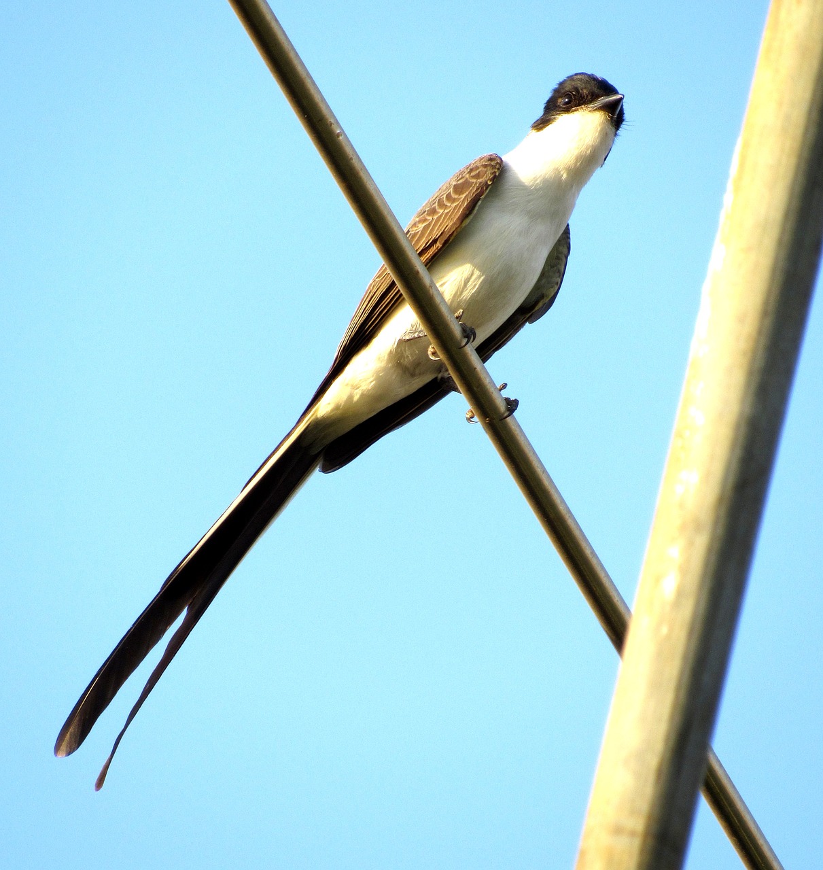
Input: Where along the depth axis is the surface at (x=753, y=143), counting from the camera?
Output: 300 mm
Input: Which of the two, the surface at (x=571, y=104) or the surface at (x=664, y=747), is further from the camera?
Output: the surface at (x=571, y=104)
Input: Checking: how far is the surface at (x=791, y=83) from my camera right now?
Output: 301 mm
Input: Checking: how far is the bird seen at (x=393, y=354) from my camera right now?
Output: 568 mm
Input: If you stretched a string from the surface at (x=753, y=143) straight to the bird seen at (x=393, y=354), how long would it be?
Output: 279 mm
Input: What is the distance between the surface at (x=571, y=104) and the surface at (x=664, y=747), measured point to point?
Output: 399 mm
